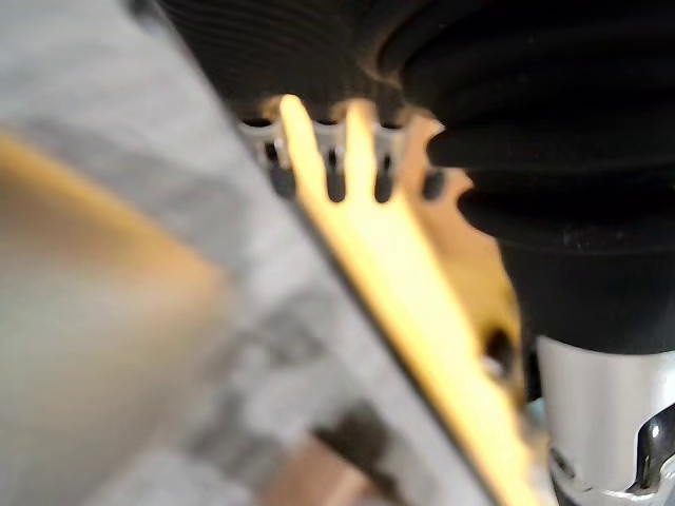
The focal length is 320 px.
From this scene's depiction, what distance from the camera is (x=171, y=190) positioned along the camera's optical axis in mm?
539

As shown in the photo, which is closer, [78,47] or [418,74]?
[418,74]

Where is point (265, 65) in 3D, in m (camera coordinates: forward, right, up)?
(0.080, -0.021, 0.049)

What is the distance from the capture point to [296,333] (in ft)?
2.20

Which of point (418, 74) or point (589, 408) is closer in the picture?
point (418, 74)

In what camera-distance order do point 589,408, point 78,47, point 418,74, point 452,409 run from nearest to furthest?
point 418,74
point 589,408
point 78,47
point 452,409

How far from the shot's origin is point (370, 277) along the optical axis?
57.4 centimetres

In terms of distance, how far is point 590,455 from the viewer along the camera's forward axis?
0.426 ft

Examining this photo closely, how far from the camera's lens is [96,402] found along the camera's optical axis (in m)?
0.14

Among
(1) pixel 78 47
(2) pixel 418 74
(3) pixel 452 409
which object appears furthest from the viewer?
(3) pixel 452 409

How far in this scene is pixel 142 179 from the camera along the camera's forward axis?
51.6 cm

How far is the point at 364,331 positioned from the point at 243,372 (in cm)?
30.2

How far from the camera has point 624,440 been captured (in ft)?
0.39

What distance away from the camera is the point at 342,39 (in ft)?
0.22

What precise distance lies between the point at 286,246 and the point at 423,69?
61.2cm

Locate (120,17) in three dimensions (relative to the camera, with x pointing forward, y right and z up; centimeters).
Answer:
(50.9, -36.9, 39.3)

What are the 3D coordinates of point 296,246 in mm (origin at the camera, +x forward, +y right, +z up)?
(674, -110, 32)

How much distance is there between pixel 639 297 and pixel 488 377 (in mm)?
759

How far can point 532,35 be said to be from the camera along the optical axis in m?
0.05

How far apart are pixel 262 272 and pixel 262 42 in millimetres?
579

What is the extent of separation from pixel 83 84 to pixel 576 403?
2.241ft

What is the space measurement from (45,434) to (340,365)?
0.64 m

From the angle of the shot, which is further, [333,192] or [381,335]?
[381,335]
